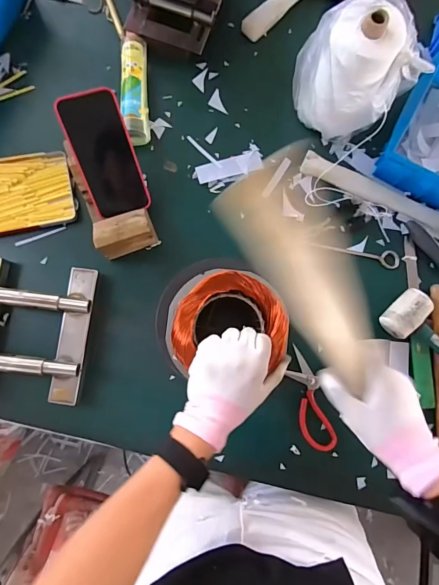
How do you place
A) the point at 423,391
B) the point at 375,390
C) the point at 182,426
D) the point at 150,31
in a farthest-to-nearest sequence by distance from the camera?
the point at 150,31, the point at 423,391, the point at 182,426, the point at 375,390

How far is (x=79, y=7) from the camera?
623mm

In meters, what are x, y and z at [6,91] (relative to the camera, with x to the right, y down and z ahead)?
(-0.348, -0.329, 0.601)

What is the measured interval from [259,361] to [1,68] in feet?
2.076

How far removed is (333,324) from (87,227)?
1.323 ft

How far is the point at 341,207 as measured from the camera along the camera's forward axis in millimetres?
578

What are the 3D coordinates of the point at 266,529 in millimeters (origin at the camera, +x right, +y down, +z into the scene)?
(60, 299, 444)

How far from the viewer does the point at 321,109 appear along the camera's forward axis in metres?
0.537

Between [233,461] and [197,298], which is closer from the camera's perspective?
[197,298]

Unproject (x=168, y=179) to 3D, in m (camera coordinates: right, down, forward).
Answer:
(-0.083, -0.184, 0.587)

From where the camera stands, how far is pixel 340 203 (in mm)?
579

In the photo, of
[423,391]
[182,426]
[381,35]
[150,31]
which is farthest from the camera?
[150,31]

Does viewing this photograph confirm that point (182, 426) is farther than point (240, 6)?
No

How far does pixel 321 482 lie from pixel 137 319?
14.53 inches

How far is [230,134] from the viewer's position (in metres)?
0.600

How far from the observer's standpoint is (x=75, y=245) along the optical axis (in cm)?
56.0

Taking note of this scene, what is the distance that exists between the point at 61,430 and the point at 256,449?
0.284m

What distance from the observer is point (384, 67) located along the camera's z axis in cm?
47.1

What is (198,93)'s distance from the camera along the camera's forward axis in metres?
0.606

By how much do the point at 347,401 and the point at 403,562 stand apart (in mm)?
1157

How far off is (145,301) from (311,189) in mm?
326

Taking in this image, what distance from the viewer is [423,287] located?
22.26 inches

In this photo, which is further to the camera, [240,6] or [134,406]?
[240,6]
